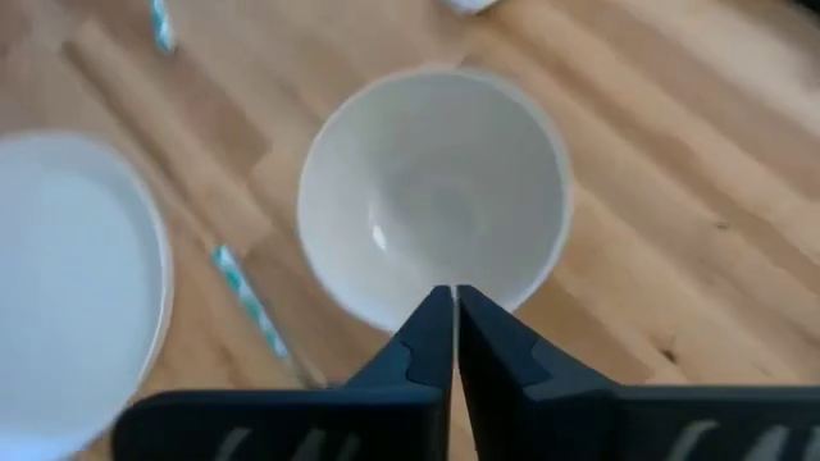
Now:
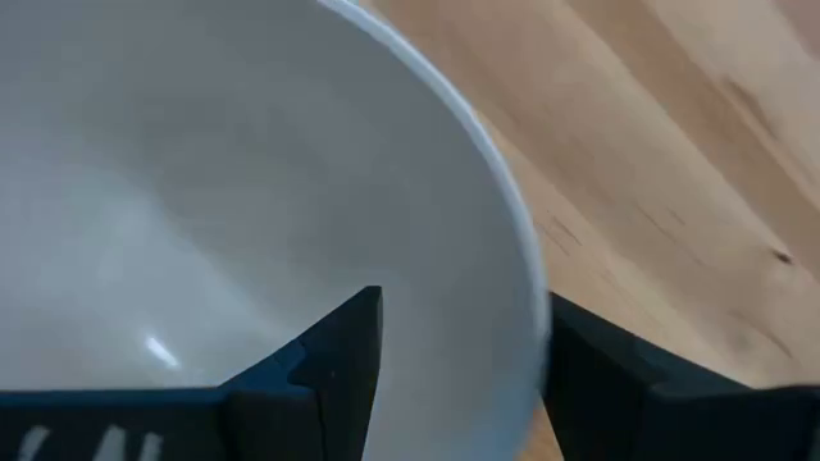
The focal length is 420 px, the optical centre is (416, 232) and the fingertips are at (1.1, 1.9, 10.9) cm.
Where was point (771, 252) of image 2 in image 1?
[714, 224]
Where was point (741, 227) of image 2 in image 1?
[690, 211]
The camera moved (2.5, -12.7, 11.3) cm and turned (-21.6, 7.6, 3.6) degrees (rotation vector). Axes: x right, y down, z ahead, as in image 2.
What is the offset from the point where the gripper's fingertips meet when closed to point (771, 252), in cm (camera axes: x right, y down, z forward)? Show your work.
Same point in image 1: (714, 224)
Lens distortion: small
Without the rotation = (714, 224) rotated by (21.6, -7.6, -3.6) degrees = (652, 46)
Shift in y = 46 - 252 = -206 px
Pixels from centre = 46 - 232 = -186 px
Depth = (focal length × move down - pixels from centre × move ahead) / shift = (420 × (-12.7) - (-186) × 11.3) / (-206) = (-5334 - (-2101.8)) / (-206) = -3232.2 / (-206) = 15.7 cm
Right of the camera ≈ 13.5 cm
Down from the camera ≈ 0.8 cm
Offset = (right, down, depth) - fingertips = (13.5, 0.8, 15.7) - (1.1, 1.9, 10.9) = (12.4, -1.1, 4.8) cm
If I closed now, would that point be between the fingertips? no
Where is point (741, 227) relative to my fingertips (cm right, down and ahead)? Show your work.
Same point in image 1: (690, 211)
Lens distortion: small
Without the rotation = (690, 211) rotated by (21.6, -7.6, -3.6) degrees = (632, 33)
Shift in y = 33 - 227 = -194 px
Pixels from centre = 33 - 232 = -199 px
Depth = (focal length × move down - pixels from centre × move ahead) / shift = (420 × (-12.7) - (-199) × 11.3) / (-194) = (-5334 - (-2248.7)) / (-194) = -3085.3 / (-194) = 15.9 cm
Right of the camera = (x - centre x) × depth / focal length = (741 - 416) × 15.9 / 420 = 12.3 cm
Down from the camera = (y - centre y) × depth / focal length = (227 - 232) × 15.9 / 420 = -0.2 cm
Offset = (right, down, depth) - fingertips = (12.3, -0.2, 15.9) - (1.1, 1.9, 10.9) = (11.2, -2.1, 5.0) cm
If I closed now, would that point be between the fingertips? no
